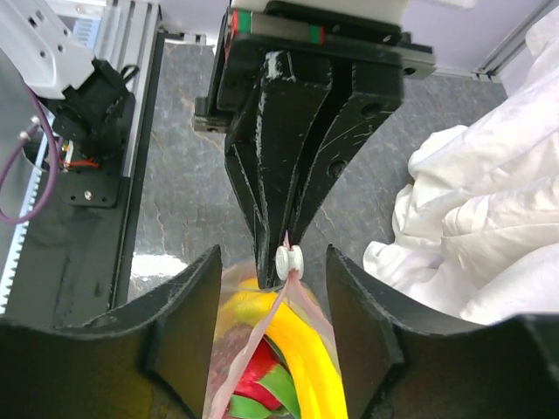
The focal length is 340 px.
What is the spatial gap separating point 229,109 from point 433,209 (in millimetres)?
339

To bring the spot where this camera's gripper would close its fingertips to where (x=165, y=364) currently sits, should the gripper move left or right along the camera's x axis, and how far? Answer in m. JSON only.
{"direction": "left", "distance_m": 0.021}

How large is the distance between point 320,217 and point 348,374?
1.419 ft

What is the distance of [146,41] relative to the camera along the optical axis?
0.594 m

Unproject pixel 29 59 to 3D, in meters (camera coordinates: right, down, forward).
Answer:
(-0.240, -0.145, 0.326)

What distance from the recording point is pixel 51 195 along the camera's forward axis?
0.458 m

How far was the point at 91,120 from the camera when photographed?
0.384m

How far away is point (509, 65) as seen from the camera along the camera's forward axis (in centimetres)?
73.6

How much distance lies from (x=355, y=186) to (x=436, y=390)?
1.720ft

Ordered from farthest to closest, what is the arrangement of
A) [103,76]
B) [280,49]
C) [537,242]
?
[103,76], [537,242], [280,49]

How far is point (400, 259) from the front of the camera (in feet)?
1.615

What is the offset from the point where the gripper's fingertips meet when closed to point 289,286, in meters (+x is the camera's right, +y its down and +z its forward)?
(0.007, 0.015, 0.013)

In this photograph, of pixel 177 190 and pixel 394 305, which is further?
pixel 177 190

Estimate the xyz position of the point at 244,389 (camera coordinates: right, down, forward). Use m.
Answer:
(-0.031, 0.168, 0.317)

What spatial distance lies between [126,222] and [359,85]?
43.4 centimetres

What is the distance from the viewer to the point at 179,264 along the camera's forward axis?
462 millimetres

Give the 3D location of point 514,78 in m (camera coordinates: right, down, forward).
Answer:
(0.511, -0.283, 0.728)

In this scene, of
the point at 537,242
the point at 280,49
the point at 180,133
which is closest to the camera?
the point at 280,49

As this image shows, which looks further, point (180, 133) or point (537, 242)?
point (180, 133)

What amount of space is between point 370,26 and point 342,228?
42.8cm

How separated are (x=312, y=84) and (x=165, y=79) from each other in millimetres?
539

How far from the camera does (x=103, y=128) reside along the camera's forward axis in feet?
1.323

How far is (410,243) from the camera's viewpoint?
465 millimetres

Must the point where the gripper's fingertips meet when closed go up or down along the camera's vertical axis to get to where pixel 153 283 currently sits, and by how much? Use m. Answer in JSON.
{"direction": "down", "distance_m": 0.075}

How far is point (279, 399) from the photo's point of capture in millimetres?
309

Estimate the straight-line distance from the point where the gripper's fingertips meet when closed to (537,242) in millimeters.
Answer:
221
